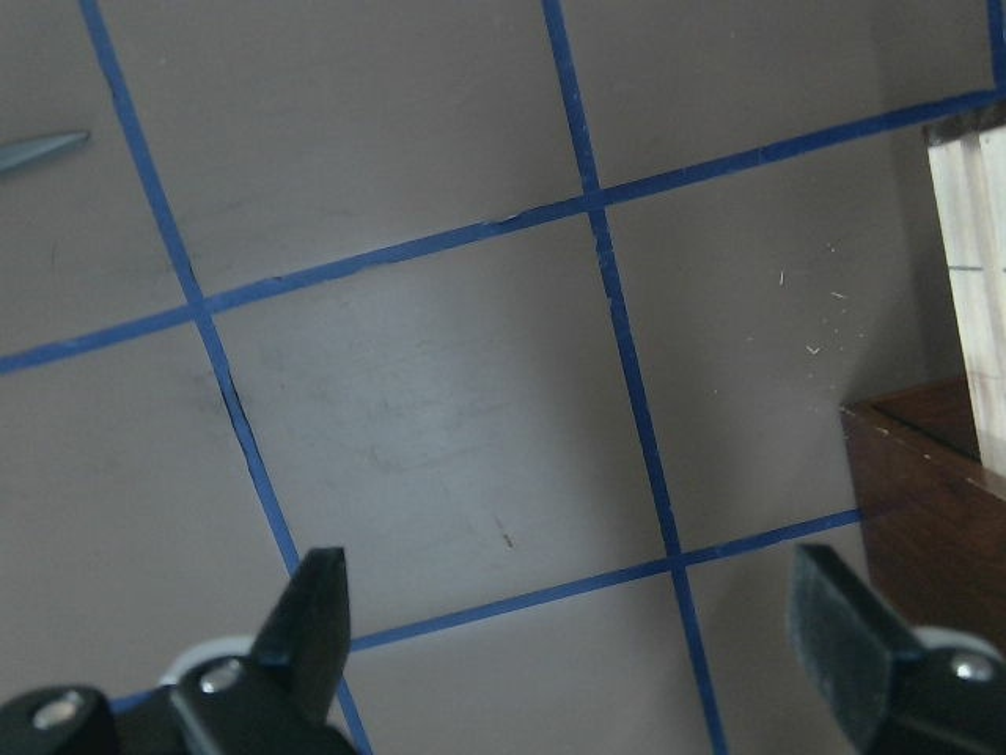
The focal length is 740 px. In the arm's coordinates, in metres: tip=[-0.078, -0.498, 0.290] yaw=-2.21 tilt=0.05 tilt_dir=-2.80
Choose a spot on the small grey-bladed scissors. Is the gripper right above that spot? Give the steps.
Small grey-bladed scissors: pixel (19, 153)
Where the gripper would land: (524, 328)
Offset right in the image ≈ -0.275 m
Offset up in the image ≈ 0.106 m
Image right, in the arm's axes = (cos(yaw), sin(yaw)) = (cos(-2.21), sin(-2.21)) = (-0.597, -0.803)
Image up, in the arm's axes = (-sin(yaw), cos(yaw)) = (0.803, -0.597)
Move = offset right × image right + offset up × image up = -0.275 × (-0.597, -0.803) + 0.106 × (0.803, -0.597) = (0.249, 0.158) m
Target = tip + move = (-0.078, -0.498) + (0.249, 0.158) = (0.171, -0.340) m
Length of the move = √(0.249² + 0.158²) = 0.295 m
Lined up (within 0.02 m)? 0.295 ≥ 0.02, so no
